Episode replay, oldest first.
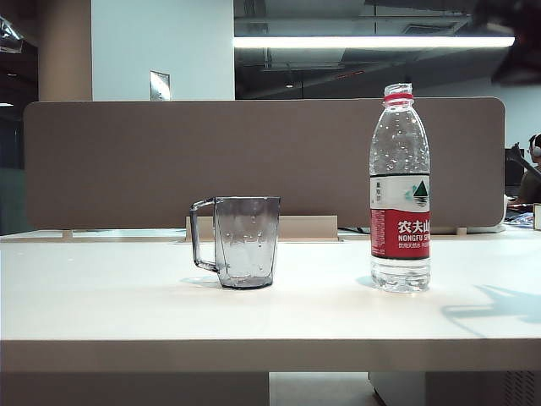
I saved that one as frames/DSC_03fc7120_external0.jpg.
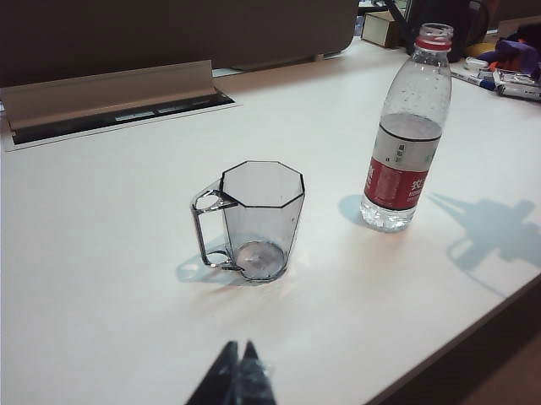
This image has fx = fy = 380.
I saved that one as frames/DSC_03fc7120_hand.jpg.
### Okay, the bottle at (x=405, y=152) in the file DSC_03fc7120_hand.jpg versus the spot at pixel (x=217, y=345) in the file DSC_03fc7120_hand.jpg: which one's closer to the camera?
spot at pixel (x=217, y=345) in the file DSC_03fc7120_hand.jpg

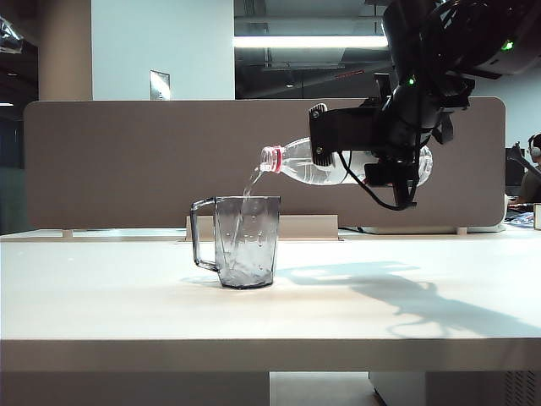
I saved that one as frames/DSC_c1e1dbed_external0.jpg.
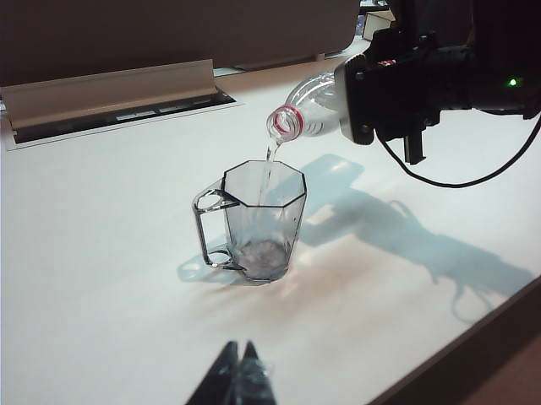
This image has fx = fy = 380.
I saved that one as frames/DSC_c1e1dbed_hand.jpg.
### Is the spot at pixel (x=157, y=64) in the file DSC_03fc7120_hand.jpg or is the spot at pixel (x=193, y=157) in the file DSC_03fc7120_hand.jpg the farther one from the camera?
spot at pixel (x=157, y=64) in the file DSC_03fc7120_hand.jpg

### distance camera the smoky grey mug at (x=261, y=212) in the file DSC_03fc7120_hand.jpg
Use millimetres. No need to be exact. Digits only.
332

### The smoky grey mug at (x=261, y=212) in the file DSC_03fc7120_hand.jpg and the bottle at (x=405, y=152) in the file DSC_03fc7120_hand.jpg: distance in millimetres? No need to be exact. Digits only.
173

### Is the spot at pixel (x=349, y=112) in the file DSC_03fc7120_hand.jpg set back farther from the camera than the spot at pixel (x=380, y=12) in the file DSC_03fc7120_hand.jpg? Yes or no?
no

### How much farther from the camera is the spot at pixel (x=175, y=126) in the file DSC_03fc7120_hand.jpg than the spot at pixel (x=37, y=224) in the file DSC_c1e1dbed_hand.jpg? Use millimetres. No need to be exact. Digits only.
214

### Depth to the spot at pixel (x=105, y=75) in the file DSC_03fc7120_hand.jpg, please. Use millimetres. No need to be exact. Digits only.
673

